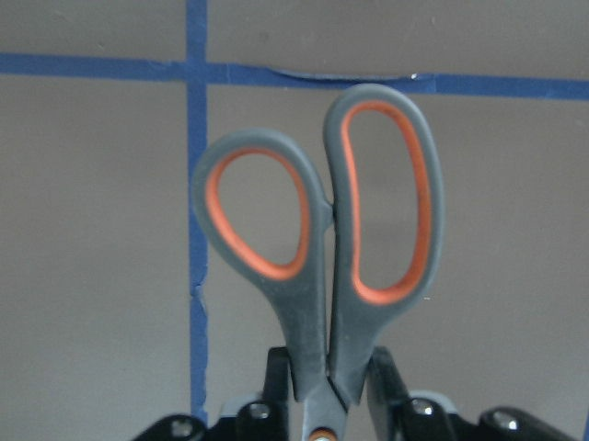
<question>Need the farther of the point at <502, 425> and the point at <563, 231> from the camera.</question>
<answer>The point at <563, 231>.</answer>
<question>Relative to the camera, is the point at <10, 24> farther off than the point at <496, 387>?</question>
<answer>No.</answer>
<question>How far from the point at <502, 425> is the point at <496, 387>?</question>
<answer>0.169 m.</answer>
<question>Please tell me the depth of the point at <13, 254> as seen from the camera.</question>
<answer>0.223 m.</answer>
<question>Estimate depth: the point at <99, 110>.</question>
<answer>0.210 m.</answer>
